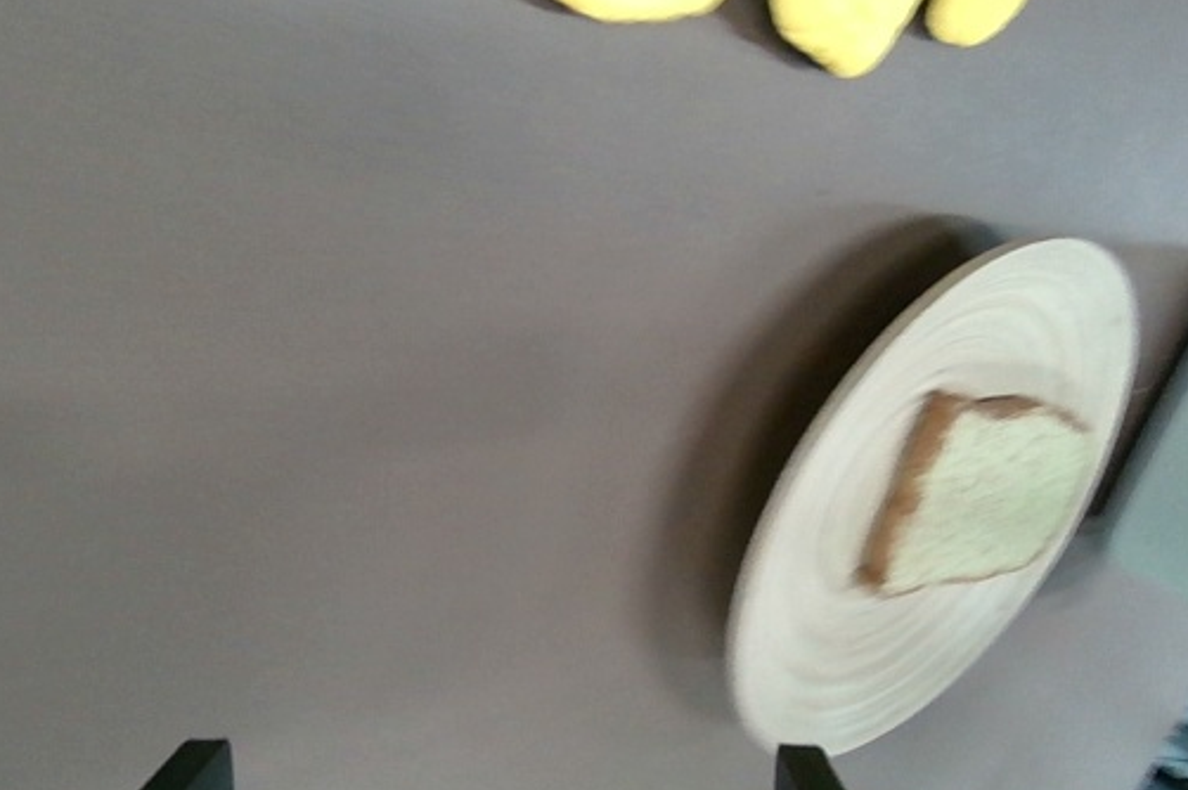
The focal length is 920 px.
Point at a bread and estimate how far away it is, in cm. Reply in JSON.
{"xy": [992, 474], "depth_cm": 48.5}
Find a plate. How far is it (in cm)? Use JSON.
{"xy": [834, 663], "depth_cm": 49.6}
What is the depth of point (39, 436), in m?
0.234
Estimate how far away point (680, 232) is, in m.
0.332
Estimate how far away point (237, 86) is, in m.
0.226
